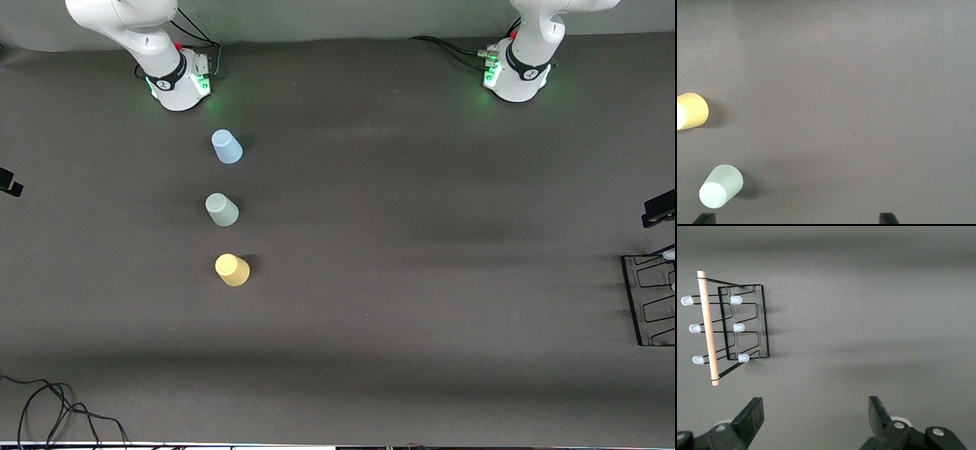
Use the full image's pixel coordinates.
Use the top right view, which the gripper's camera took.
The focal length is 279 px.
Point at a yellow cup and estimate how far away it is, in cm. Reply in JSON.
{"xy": [683, 111], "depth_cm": 52.4}
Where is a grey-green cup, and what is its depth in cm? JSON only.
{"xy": [721, 187], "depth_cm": 54.8}
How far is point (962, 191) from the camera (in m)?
0.620
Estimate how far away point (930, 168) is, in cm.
61.2
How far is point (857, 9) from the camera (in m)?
0.552
